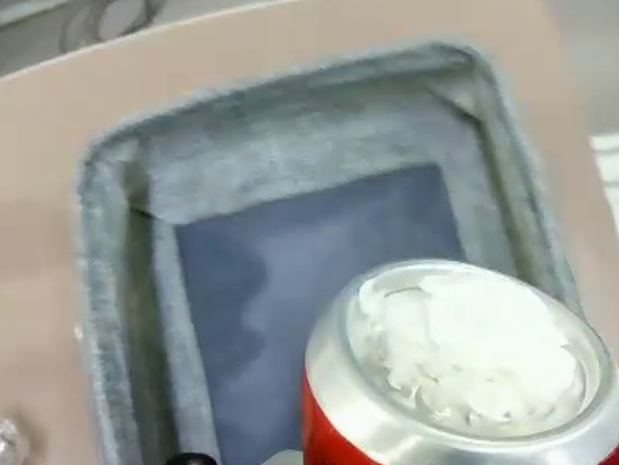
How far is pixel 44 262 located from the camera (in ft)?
1.151

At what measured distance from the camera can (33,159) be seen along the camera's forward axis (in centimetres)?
36.9

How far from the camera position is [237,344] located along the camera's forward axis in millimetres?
314

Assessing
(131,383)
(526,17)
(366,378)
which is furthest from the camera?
(526,17)

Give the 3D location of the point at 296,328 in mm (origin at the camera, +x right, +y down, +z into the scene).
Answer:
(-7, 54, 312)

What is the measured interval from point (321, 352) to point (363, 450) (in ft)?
0.065

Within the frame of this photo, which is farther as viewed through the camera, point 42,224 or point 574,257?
point 42,224

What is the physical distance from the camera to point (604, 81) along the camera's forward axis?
4.100 ft

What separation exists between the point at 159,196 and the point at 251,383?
0.392 ft

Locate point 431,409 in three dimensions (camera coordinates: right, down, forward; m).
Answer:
(0.020, 0.028, 0.086)

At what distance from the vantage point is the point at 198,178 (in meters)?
0.321

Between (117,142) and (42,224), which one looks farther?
(42,224)

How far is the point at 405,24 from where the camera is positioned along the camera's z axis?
352mm

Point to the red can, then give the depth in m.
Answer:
(464,391), 0.089 m

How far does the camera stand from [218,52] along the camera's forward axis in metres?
0.367

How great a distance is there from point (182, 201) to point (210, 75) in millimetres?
96

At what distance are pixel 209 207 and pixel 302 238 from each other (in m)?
0.058

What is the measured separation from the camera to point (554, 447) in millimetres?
80
